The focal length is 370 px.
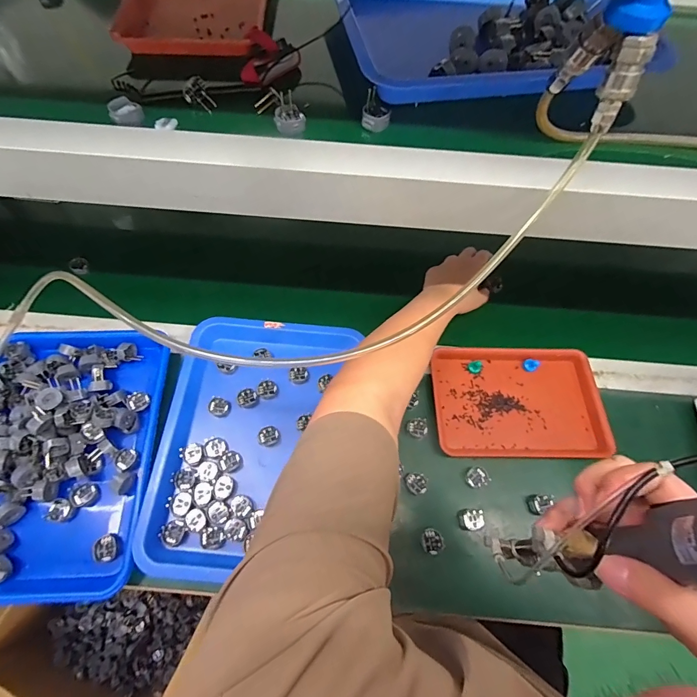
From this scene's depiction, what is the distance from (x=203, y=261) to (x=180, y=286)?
0.141 m

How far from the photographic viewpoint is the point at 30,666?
2.823 feet

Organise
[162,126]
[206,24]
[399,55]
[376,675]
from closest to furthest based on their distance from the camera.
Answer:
[376,675]
[162,126]
[206,24]
[399,55]

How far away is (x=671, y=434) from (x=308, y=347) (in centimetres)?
53.6

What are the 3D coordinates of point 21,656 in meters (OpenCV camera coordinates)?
(-0.751, 0.706, 0.850)

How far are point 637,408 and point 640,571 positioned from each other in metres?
0.429

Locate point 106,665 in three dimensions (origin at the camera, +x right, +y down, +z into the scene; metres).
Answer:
(-0.589, 0.767, 0.907)

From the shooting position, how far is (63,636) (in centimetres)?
95.2

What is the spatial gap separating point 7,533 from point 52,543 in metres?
0.056

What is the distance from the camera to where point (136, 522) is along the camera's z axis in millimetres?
441

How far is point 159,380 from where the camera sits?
0.521m

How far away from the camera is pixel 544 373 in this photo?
57.4cm

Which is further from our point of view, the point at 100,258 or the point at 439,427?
the point at 100,258

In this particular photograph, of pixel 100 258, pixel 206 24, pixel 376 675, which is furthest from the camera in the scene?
pixel 100 258

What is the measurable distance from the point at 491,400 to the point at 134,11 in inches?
25.67

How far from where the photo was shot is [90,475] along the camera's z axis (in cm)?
47.1

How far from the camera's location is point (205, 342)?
1.769 ft

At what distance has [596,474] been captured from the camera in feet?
0.874

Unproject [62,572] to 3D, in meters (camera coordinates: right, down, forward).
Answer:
(-0.326, 0.254, 0.420)

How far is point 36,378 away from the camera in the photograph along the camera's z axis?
19.99 inches

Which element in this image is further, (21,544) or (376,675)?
(21,544)

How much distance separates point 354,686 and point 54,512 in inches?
18.43

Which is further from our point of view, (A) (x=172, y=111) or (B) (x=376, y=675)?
(A) (x=172, y=111)
